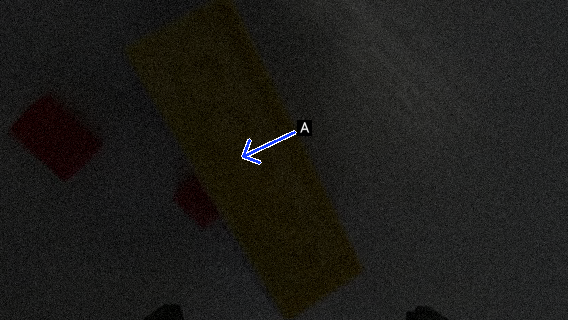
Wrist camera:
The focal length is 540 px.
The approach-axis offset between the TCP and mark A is 3.9 cm.
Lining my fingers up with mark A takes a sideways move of 1.4 cm left.
